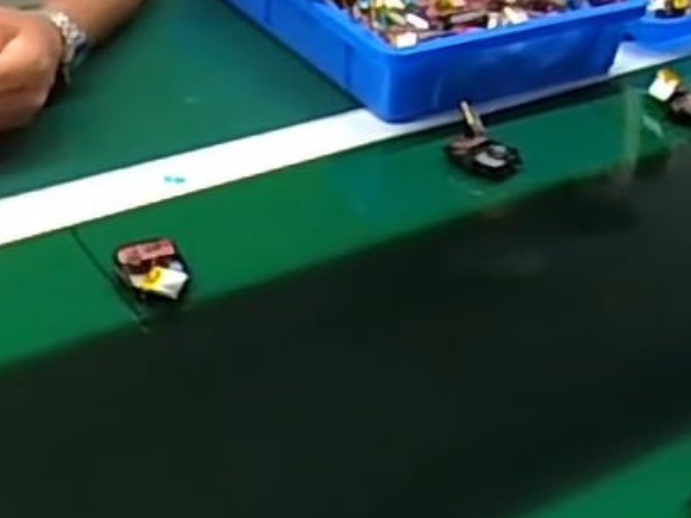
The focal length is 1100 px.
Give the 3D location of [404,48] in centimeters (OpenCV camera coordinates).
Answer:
(4.0, -14.3, 74.5)

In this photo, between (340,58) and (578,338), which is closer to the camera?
(340,58)

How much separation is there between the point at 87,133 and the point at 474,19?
295 mm

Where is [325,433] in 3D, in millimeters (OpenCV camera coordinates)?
(-17, 139, 881)

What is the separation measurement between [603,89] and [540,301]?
74.8 cm

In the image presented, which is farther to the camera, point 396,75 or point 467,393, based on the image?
point 467,393

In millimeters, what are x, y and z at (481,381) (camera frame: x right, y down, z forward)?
(197, 177, 1623)

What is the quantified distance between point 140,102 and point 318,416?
11.24 inches

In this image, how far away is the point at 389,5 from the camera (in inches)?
32.22

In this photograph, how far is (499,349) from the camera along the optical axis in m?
1.60

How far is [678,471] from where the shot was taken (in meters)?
0.53

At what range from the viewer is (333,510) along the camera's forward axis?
912 mm

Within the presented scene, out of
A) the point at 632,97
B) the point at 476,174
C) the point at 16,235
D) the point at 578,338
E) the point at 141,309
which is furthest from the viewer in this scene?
the point at 578,338

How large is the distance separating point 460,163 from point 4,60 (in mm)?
306

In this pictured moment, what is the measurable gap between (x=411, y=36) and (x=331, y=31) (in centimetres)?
6.0

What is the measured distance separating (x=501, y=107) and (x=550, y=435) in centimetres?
82.5

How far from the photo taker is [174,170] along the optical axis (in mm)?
707

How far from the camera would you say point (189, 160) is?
0.72 meters

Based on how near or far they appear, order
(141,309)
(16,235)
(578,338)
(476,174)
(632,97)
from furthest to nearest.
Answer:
(578,338) > (632,97) > (476,174) > (16,235) > (141,309)

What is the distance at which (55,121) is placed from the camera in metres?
0.76

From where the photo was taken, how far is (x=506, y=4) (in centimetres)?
84.4

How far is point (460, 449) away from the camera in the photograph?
163.3cm
